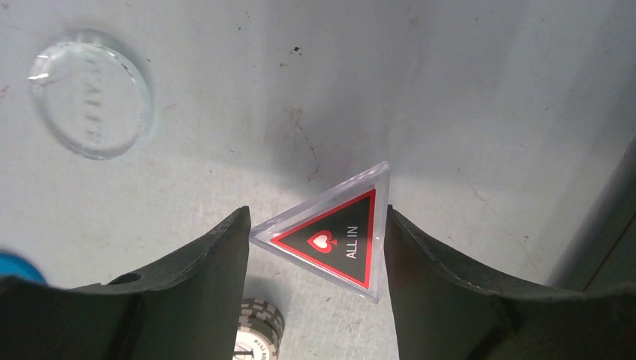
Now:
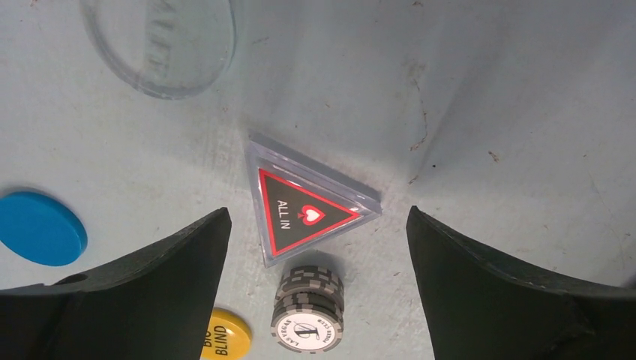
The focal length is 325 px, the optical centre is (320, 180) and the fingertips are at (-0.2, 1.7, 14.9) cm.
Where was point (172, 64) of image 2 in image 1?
[103, 132]
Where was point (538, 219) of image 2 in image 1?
[440, 231]
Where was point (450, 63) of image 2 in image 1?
[320, 105]
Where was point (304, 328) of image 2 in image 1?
[241, 349]
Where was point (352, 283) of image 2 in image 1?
[290, 313]
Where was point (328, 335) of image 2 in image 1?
[263, 358]
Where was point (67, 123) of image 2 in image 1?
[28, 189]
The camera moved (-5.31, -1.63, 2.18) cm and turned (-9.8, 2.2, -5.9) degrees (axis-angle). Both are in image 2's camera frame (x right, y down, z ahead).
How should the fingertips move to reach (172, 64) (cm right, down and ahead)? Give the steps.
Same point in image 1: (103, 132)
Lens distortion: small
Without the rotation = (103, 132) rotated by (9.8, -2.2, 5.9) degrees = (83, 46)
Shift in x = 83 − 172 = -89 px
Pixels from centre = 83 − 320 = -237 px
Depth = (focal length × move right − pixels from centre × move ahead) / shift = (325 × (-5.31) − (-237) × 2.18) / (-89) = (-1725.75 − (-516.66)) / (-89) = -1209.09 / (-89) = 13.6 cm
Right of the camera = (x − centre x) × depth / focal length = (172 − 320) × 13.6 / 325 = -6.2 cm
Down from the camera = (y − centre y) × depth / focal length = (64 − 180) × 13.6 / 325 = -4.9 cm
Offset = (right, down, depth) − fingertips = (-6.2, -4.9, 13.6) − (-0.2, 1.7, 14.9) = (-6.0, -6.6, -1.3) cm
Between the fingers? no
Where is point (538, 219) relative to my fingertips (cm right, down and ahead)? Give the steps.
Same point in image 1: (440, 231)
Lens distortion: small
Without the rotation = (440, 231) rotated by (9.8, -2.2, 5.9) degrees = (421, 186)
Shift in x = 421 − 538 = -117 px
Pixels from centre = 421 − 320 = 101 px
Depth = (focal length × move right − pixels from centre × move ahead) / shift = (325 × (-5.31) − 101 × 2.18) / (-117) = (-1725.75 − 220.18) / (-117) = -1945.93 / (-117) = 16.6 cm
Right of the camera = (x − centre x) × depth / focal length = (538 − 320) × 16.6 / 325 = 11.1 cm
Down from the camera = (y − centre y) × depth / focal length = (219 − 180) × 16.6 / 325 = 2.0 cm
Offset = (right, down, depth) − fingertips = (11.1, 2.0, 16.6) − (-0.2, 1.7, 14.9) = (11.3, 0.3, 1.7) cm
Between the fingers? no
